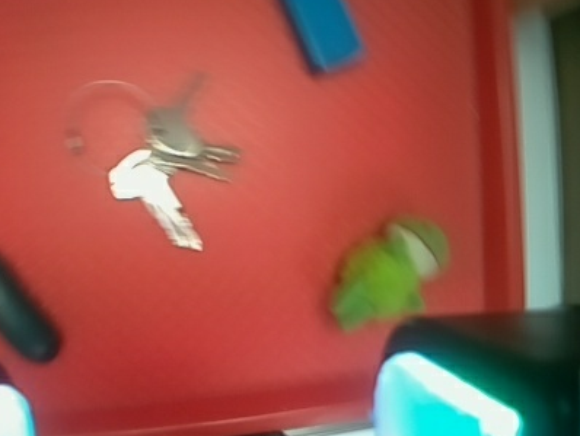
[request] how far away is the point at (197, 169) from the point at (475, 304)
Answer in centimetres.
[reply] 17.9cm
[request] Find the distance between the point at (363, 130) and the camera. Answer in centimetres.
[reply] 27.4cm
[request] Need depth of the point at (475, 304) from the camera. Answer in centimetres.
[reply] 29.6cm
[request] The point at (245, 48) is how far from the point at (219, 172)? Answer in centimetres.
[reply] 6.8cm
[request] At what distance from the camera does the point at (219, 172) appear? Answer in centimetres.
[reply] 25.5cm
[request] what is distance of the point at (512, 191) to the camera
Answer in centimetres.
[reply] 28.3cm
